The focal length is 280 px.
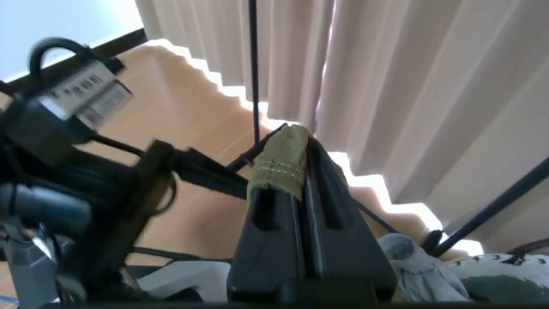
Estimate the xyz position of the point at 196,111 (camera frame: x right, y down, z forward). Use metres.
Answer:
(-0.371, -0.207, 1.370)

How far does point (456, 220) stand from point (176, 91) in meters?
1.341

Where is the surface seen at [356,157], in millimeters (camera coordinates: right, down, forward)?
(310, 13, 1059)

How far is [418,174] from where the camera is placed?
3.136 feet

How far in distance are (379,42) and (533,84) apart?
0.334 metres

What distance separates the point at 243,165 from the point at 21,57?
1.350 metres

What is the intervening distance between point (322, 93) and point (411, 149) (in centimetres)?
34.7

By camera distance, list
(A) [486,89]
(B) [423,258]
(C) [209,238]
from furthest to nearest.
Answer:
(C) [209,238] > (A) [486,89] > (B) [423,258]

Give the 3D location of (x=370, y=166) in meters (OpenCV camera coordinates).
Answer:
(0.361, 0.045, 1.055)

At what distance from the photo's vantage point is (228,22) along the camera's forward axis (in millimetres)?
1025

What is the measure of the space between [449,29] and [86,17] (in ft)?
5.792

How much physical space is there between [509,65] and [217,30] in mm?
926

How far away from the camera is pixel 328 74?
2.893 feet

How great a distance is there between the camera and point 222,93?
1431 mm

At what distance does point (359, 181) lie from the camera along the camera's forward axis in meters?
1.091

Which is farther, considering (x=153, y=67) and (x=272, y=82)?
(x=153, y=67)

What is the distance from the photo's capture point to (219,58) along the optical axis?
1.236m

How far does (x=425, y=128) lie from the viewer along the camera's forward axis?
82.9 centimetres

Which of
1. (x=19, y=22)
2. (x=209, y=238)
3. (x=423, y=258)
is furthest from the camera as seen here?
(x=19, y=22)

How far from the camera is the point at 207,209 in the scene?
106.3 centimetres

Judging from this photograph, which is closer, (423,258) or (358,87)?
(423,258)

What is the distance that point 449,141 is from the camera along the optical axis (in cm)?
80.3

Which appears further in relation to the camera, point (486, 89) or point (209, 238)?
point (209, 238)
